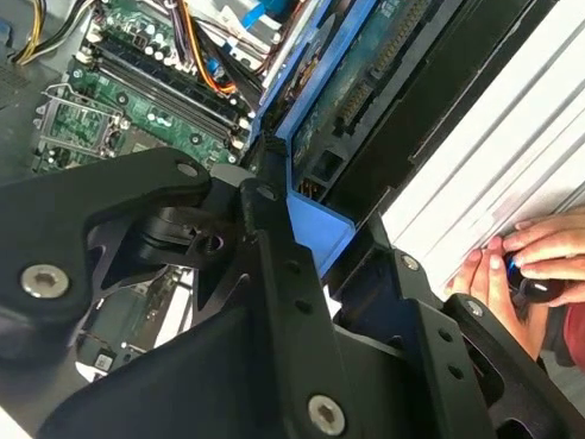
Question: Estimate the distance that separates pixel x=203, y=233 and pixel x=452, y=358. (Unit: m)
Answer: Approximately 0.065 metres

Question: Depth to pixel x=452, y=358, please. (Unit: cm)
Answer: Approximately 9.1 centimetres

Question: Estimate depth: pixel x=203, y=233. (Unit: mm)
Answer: Approximately 120 millimetres

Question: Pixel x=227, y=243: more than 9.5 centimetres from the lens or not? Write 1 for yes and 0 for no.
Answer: 1

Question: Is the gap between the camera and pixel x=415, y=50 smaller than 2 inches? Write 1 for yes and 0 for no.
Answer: 0

